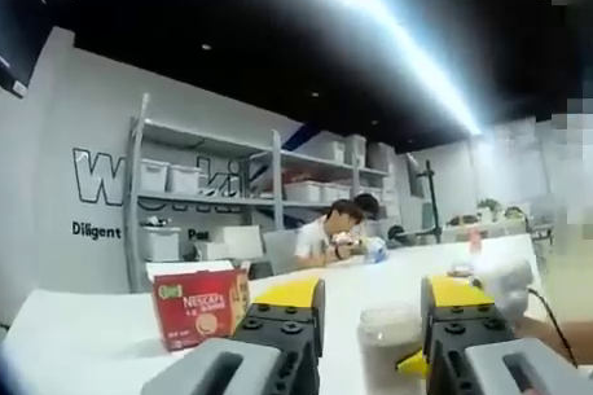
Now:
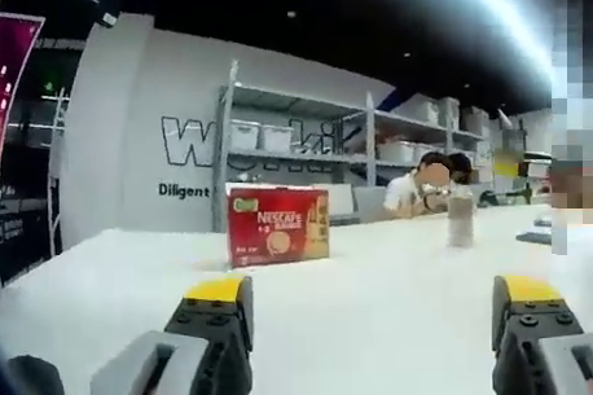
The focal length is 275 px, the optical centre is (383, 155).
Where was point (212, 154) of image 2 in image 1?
[123, 192]
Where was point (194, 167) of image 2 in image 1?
[105, 205]
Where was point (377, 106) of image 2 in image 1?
[283, 145]
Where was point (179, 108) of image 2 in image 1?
[90, 139]
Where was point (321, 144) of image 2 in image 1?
[228, 184]
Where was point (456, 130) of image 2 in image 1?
[362, 167]
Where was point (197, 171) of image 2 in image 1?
[108, 210]
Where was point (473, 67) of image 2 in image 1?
[380, 106]
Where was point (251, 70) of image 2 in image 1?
[161, 103]
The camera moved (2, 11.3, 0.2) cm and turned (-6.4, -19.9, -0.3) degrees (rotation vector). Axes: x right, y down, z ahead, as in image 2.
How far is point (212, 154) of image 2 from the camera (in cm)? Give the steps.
Match in image 1: (123, 192)
Lens distortion: too large to triangulate
Depth by eye ≈ 232.6 cm
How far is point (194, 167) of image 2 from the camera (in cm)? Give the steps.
Match in image 1: (105, 205)
Lens distortion: too large to triangulate
Depth by eye ≈ 218.7 cm
